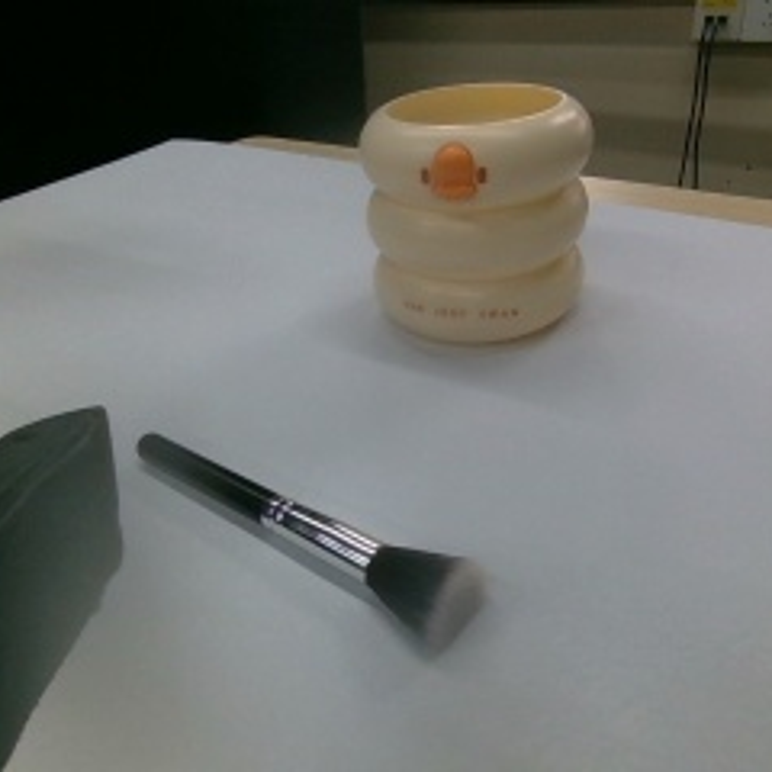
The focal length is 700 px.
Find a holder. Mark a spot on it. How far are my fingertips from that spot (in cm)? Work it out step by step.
Where the fingertips would meet: at (443, 425), depth ~ 11.2 cm
Holder: at (474, 210), depth ~ 28.6 cm
Forward = object depth - fingertip depth = 28.6 - 11.2 = 17.4 cm
Right of the fingertips ~ 2.6 cm
Down from the fingertips ~ -7.7 cm
Straight-line distance = sqrt(forward**2 + right**2 + down**2) = sqrt(17.4**2 + 2.6**2 + (-7.7)**2) = 19.2 cm
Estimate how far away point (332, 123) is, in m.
1.381
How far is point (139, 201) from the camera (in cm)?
55.6
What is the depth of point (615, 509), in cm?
23.0
